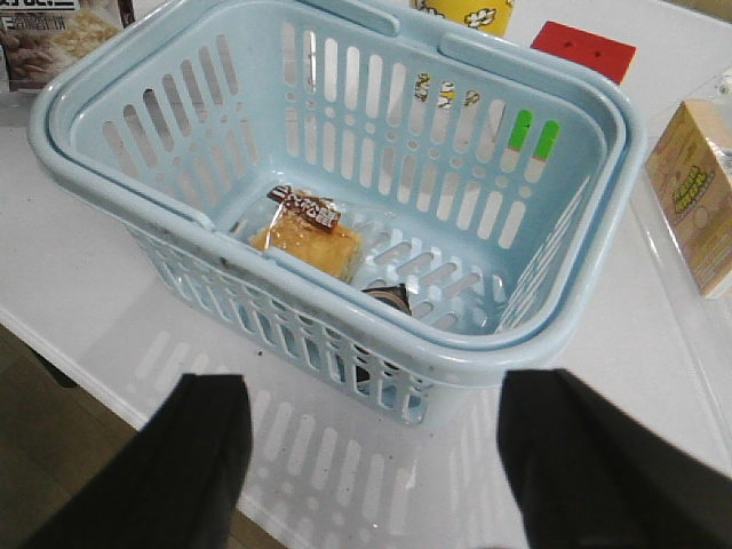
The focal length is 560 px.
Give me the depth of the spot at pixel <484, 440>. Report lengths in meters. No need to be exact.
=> 0.40m.
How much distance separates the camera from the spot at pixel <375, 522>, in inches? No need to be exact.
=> 15in.
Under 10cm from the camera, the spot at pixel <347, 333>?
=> No.
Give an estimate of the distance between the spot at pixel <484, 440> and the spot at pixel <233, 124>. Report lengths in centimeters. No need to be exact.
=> 31cm.
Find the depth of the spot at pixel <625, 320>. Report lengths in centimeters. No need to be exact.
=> 47cm.
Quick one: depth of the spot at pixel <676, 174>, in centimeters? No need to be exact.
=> 51cm.
